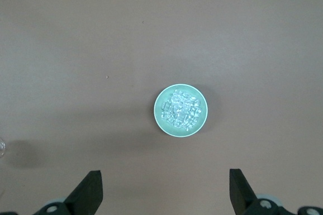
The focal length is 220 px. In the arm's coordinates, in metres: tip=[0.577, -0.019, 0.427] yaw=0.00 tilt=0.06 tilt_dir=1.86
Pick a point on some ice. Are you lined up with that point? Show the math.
Ice: pixel (180, 108)
Going straight down, the gripper lands at: (177, 109)
Gap right in the image: about 0.007 m
Gap up in the image: about 0.001 m
Image right, in the arm's axes = (cos(yaw), sin(yaw)) = (cos(0.00), sin(0.00)) = (1.000, 0.000)
Image up, in the arm's axes = (-sin(yaw), cos(yaw)) = (0.000, 1.000)
Move = gap right * image right + gap up * image up = 0.007 * (1.000, 0.000) + 0.001 * (0.000, 1.000) = (0.007, 0.001) m
New position = tip + move = (0.577, -0.019) + (0.007, 0.001) = (0.584, -0.018) m
Length of the move = sqrt(0.007^2 + 0.001^2) = 0.007 m
Lined up (within 0.02 m)? 0.007 < 0.02, so yes
